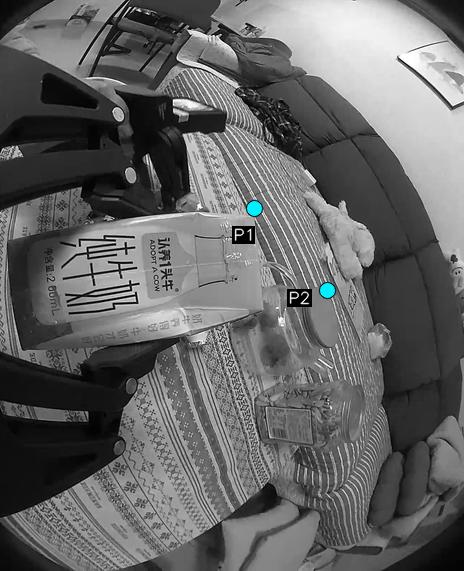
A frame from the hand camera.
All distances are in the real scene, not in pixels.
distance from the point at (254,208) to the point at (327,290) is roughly 239 millimeters
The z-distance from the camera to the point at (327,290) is 446 millimeters.
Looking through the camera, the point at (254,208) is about 458 millimeters away.
